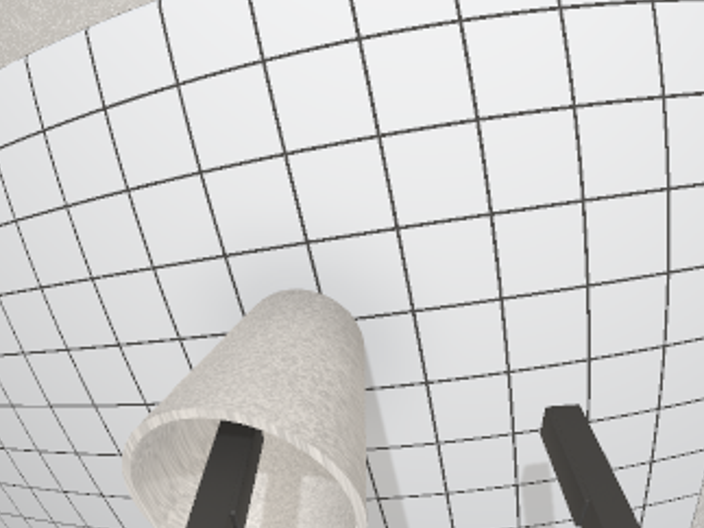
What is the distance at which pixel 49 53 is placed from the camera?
0.191 meters

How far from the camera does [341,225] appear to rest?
204mm

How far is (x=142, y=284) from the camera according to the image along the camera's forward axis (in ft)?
0.746

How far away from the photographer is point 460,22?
0.169m

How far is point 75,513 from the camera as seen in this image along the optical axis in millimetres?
312

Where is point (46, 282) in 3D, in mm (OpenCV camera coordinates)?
(-149, 9, 236)

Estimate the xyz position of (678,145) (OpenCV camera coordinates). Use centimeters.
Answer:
(12.1, -4.4, 17.2)

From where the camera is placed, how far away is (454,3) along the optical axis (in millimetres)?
166

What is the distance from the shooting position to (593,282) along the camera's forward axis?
0.198 meters

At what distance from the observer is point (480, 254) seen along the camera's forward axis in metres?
0.201
